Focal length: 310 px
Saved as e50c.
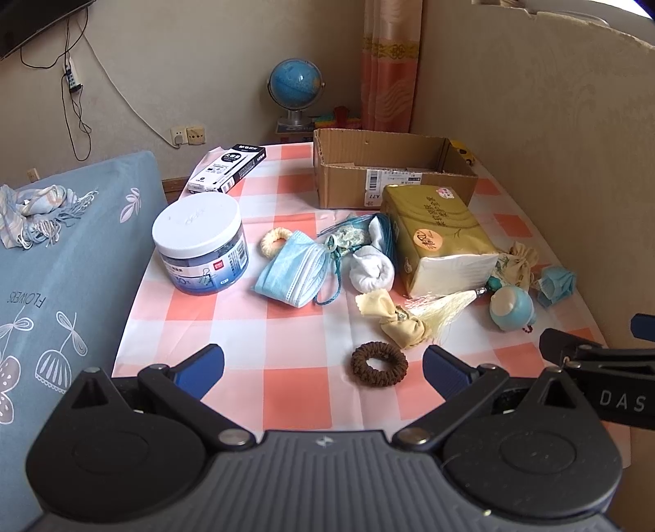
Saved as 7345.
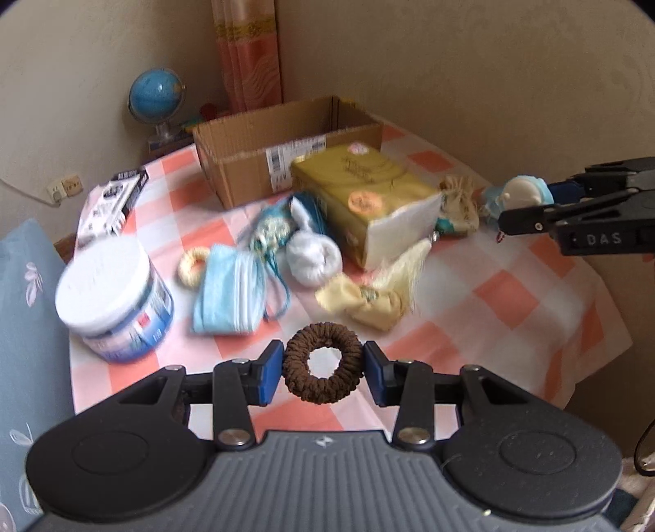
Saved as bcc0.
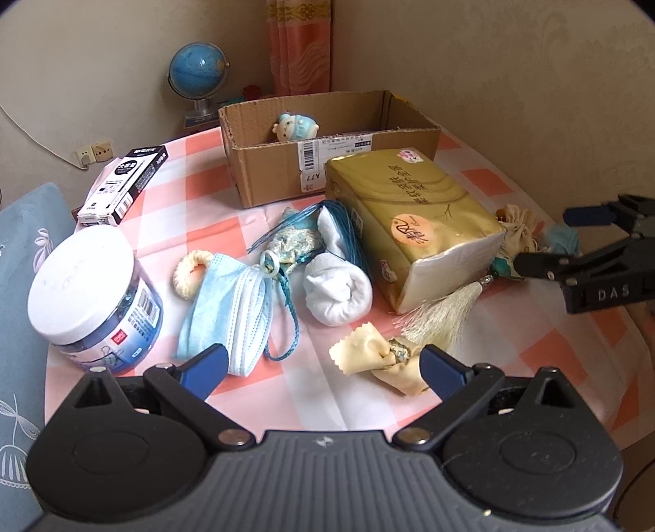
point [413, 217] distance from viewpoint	20.3 cm
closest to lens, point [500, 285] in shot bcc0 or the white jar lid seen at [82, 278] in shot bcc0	the white jar lid seen at [82, 278] in shot bcc0
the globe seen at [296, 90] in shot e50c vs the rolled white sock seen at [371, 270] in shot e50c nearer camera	the rolled white sock
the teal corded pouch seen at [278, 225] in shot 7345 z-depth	29.6 cm
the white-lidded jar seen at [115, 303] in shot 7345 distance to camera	18.5 cm
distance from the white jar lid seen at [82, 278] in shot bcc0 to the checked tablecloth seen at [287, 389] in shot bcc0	15.9 cm
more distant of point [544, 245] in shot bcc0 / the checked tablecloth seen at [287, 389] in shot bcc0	point [544, 245] in shot bcc0
